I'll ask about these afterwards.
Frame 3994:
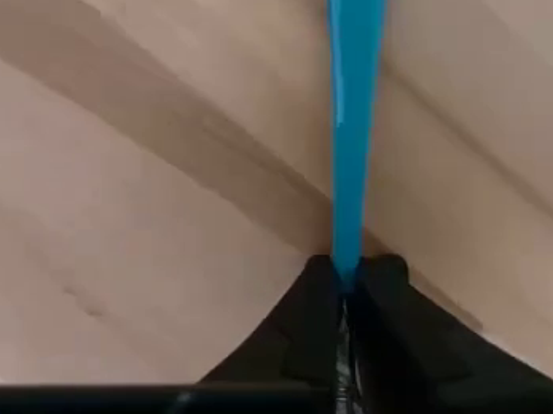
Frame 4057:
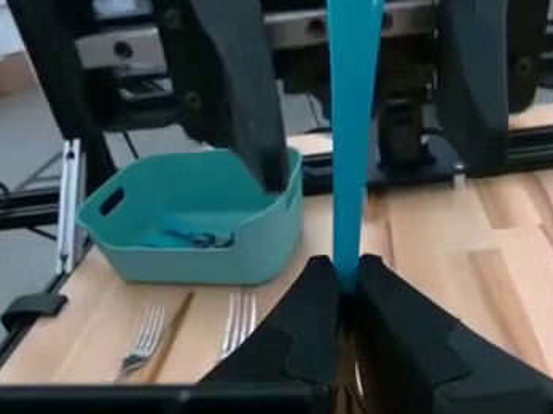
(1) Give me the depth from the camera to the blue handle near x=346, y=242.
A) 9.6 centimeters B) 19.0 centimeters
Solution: A
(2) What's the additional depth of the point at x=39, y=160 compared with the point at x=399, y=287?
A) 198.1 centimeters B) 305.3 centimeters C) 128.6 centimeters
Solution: B
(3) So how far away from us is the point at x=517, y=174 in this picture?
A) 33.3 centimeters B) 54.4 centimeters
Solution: B
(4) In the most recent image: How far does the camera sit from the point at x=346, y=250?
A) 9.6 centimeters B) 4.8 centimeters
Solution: A
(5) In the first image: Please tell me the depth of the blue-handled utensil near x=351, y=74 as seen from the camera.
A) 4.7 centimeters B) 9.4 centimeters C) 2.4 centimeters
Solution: B
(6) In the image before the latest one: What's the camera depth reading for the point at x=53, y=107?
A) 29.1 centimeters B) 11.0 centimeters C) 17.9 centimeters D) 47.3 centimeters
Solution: B
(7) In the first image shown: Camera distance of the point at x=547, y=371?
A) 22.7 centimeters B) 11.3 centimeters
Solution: B
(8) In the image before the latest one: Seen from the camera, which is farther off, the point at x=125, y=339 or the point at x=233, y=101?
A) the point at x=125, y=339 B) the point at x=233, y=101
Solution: A
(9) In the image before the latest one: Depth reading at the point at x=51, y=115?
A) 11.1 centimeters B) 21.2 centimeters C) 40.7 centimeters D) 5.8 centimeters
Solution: A
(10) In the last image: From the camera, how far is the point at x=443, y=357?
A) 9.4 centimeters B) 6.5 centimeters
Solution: B
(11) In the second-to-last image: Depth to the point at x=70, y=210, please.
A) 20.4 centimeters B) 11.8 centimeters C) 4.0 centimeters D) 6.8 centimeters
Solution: B
